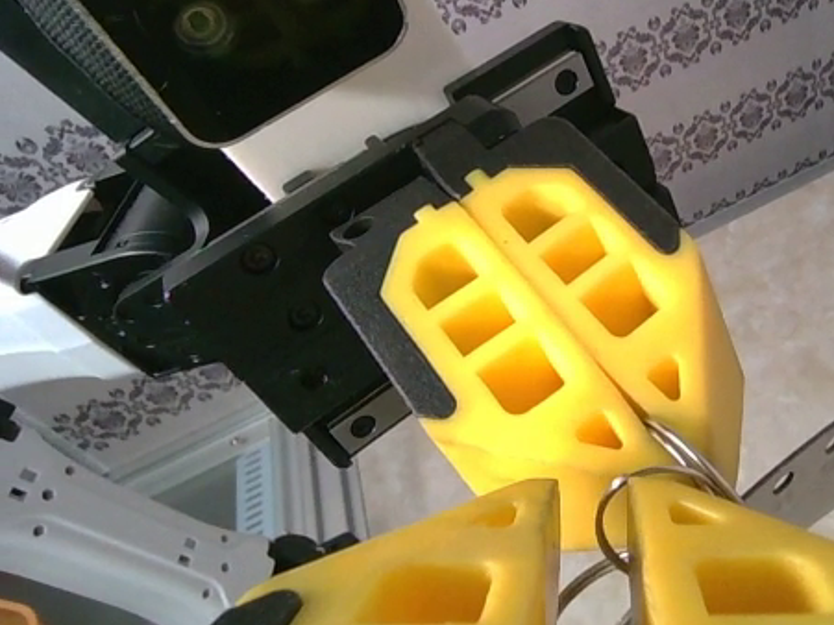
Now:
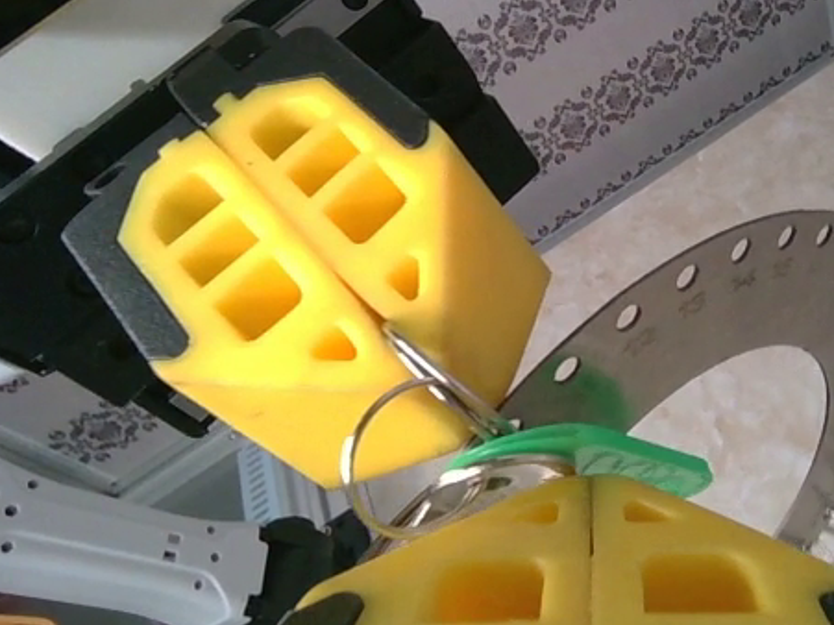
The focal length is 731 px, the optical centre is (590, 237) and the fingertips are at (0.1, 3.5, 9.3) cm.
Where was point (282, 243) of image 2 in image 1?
[543, 325]
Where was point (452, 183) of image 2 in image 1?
[702, 293]
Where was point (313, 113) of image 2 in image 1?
[565, 203]
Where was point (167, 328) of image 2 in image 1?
[434, 388]
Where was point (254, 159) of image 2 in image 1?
[509, 239]
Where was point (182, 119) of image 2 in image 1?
[426, 184]
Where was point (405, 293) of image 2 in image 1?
[667, 392]
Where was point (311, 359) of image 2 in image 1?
[578, 441]
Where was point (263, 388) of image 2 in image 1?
[529, 460]
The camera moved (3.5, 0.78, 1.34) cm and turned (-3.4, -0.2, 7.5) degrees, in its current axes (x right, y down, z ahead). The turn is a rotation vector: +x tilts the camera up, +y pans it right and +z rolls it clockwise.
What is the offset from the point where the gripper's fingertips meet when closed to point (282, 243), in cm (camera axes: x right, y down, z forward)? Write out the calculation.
Same point in image 1: (543, 325)
Lens distortion: small
Without the rotation = (543, 325) rotated by (3.4, 0.2, -7.5) degrees = (555, 287)
Parallax in x = 555 - 282 = 273 px
Pixels from centre = 555 - 590 = -35 px
Depth = (focal length * move right - pixels from centre * move ahead) / parallax = (731 * 3.5 - (-35) * 1.34) / 273 = (2558.5 - (-46.9)) / 273 = 2605.4 / 273 = 9.5 cm
Right of the camera = (x - centre x) * depth / focal length = (282 - 590) * 9.5 / 731 = -4.0 cm
Down from the camera = (y - centre y) * depth / focal length = (243 - 237) * 9.5 / 731 = 0.1 cm
Offset = (right, down, depth) - fingertips = (-4.0, 0.1, 9.5) - (0.1, 3.5, 9.3) = (-4.1, -3.4, 0.2) cm
Is that point where the fingertips would close? no
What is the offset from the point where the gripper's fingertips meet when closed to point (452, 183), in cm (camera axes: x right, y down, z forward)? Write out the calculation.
Same point in image 1: (702, 293)
Lens distortion: small
Without the rotation = (702, 293) rotated by (3.4, 0.2, -7.5) degrees = (708, 234)
Parallax in x = 708 - 452 = 256 px
Pixels from centre = 708 - 590 = 118 px
Depth = (focal length * move right - pixels from centre * move ahead) / parallax = (731 * 3.5 - 118 * 1.34) / 256 = (2558.5 - 158.12) / 256 = 2400.38 / 256 = 9.4 cm
Right of the camera = (x - centre x) * depth / focal length = (452 - 590) * 9.4 / 731 = -1.8 cm
Down from the camera = (y - centre y) * depth / focal length = (183 - 237) * 9.4 / 731 = -0.7 cm
Offset = (right, down, depth) - fingertips = (-1.8, -0.7, 9.4) - (0.1, 3.5, 9.3) = (-1.9, -4.2, 0.1) cm
Is that point where the fingertips would close? no
